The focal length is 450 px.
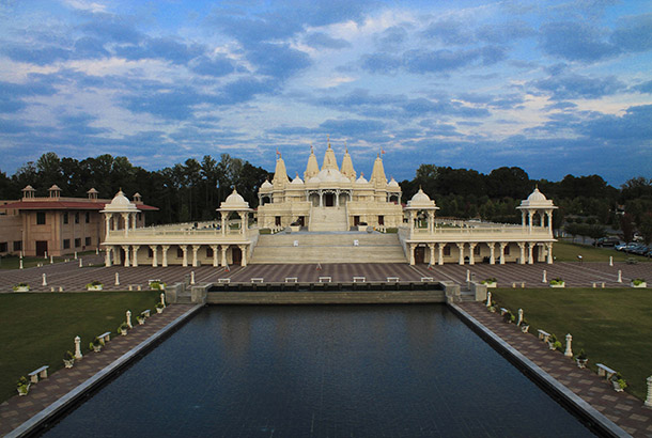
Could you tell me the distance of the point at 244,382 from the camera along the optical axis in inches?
729

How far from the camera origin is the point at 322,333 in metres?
24.8

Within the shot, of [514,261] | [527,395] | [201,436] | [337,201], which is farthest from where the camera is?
[337,201]

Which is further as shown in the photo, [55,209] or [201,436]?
[55,209]

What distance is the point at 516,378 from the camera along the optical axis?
18.6 metres

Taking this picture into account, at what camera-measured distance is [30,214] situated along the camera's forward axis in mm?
55500

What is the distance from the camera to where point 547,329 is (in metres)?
23.8

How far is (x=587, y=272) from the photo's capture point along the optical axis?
3912cm

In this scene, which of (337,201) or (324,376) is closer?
(324,376)

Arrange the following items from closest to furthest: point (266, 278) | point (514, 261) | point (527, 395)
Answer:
point (527, 395) < point (266, 278) < point (514, 261)

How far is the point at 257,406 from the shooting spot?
16.5 m

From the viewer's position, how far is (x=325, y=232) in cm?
6012

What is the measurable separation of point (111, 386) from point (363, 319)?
47.3ft

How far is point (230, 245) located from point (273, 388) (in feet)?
96.8

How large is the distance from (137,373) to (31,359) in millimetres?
4670

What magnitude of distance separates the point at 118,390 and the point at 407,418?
1121 centimetres

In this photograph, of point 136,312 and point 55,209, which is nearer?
point 136,312

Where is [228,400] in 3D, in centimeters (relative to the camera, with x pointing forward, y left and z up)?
(1698, 366, -678)

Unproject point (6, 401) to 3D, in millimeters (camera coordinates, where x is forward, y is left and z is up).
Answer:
(15695, 11040, -6306)

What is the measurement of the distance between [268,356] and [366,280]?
15740mm

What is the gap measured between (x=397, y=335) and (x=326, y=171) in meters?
51.1

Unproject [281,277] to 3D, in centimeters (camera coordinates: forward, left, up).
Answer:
(3791, 371, -487)

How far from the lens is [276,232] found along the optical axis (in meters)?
62.9
